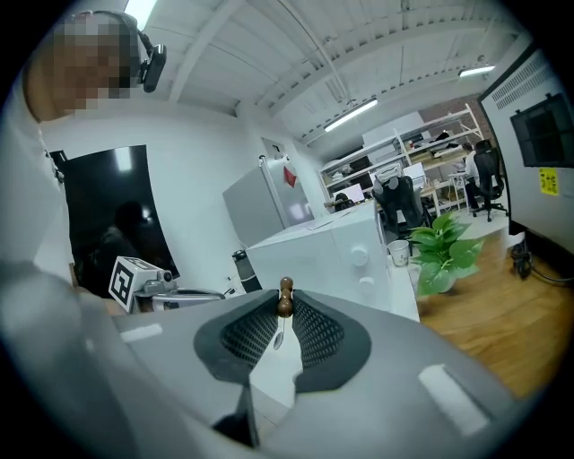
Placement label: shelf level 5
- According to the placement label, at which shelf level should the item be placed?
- The item should be placed at shelf level 5.
- From where the camera is, is the spot at column 269, row 322 the more distant one compared to the spot at column 204, row 221?
- No.
- in the picture how much farther away the spot at column 310, row 155 is than the spot at column 398, row 142
In cm, please.
- 120.5 cm.
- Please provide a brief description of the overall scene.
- The photograph shows an indoor workspace with white walls, a wooden floor and a white ceiling with exposed beams. A person wearing a head-mounted device stands at the left, while office chairs, desks and shelving occupy the background. A green leafy plant is visible to the right of a white box-like unit with round knobs.
- closer one? the spot at pixel column 285, row 298 / the spot at column 367, row 263
- The spot at pixel column 285, row 298.
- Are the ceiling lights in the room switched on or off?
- The ceiling lights are switched on.
- The spot at column 398, row 218 and the spot at column 336, row 178: which of them is farther from the lens?
- The spot at column 336, row 178.
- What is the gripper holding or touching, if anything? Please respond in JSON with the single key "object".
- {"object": "brown, rounded, bead-like item at the tips of the jaws"}
